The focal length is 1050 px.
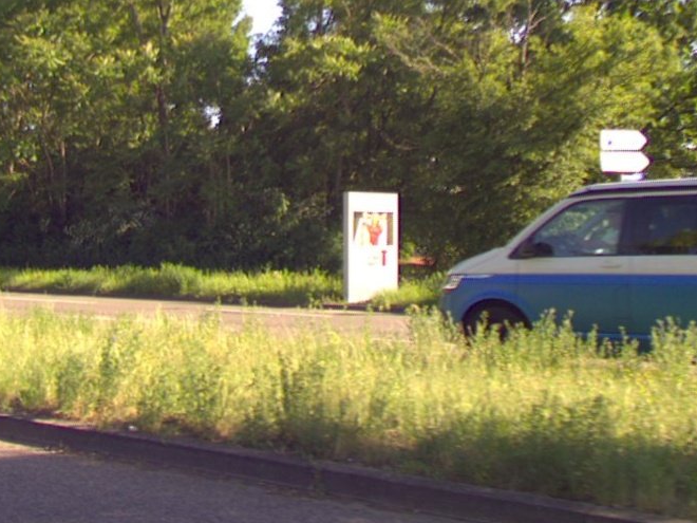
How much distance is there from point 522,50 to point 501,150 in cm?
397

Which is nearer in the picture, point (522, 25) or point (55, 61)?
point (522, 25)

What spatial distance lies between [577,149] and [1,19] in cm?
2090

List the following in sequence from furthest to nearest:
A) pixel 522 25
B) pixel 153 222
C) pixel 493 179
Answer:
1. pixel 153 222
2. pixel 522 25
3. pixel 493 179

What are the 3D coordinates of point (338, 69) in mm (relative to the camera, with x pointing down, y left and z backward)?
(-5179, 329, -29512)

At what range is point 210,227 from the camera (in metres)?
33.7

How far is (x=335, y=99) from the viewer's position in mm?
34548

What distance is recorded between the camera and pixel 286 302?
24473 mm

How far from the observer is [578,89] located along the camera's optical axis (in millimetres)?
28556

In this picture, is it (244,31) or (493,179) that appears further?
(244,31)

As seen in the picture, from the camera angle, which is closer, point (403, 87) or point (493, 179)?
point (493, 179)

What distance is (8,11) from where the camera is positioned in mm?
37314

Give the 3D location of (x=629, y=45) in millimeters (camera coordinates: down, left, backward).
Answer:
(-5255, -6808, -28039)

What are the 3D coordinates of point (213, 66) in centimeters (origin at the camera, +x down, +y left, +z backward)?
(-583, 414, -3210)

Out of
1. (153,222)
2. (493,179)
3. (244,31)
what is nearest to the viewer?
(493,179)

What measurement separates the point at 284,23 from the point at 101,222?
1044 centimetres

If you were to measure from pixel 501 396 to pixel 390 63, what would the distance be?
24420mm

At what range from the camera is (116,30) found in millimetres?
39592

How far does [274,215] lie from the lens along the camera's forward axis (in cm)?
3313

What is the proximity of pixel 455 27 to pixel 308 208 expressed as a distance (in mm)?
8188

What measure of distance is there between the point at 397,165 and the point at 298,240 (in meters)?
5.28

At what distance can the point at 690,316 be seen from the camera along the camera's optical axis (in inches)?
423

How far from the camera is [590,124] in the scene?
28.1 m
